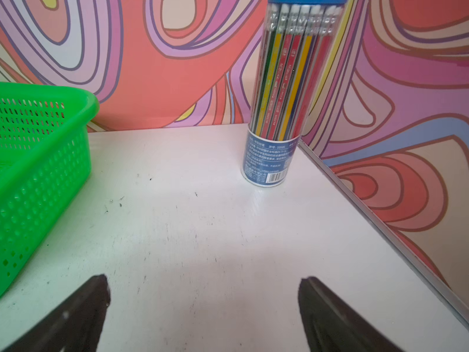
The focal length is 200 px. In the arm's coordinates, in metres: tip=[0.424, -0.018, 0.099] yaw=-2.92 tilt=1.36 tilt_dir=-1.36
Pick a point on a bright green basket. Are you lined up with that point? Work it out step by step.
Bright green basket: at (13, 153)
Where the gripper would land if lowered straight down: (203, 346)
Gap right in the picture ≈ -0.297 m
Gap up in the picture ≈ 0.210 m
Picture right, in the arm's axes = (cos(yaw), sin(yaw)) = (cos(-2.92), sin(-2.92)) = (-0.976, -0.220)
Picture up, in the arm's axes = (-sin(yaw), cos(yaw)) = (0.220, -0.976)
Move = gap right * picture right + gap up * picture up = -0.297 * (-0.976, -0.220) + 0.210 * (0.220, -0.976) = (0.336, -0.140) m
New position = tip + move = (0.424, -0.018) + (0.336, -0.140) = (0.760, -0.158) m
Distance to move = sqrt(0.336^2 + (-0.140)^2) = 0.364 m
Lined up (within 0.02 m)? 0.364 >= 0.02, so no
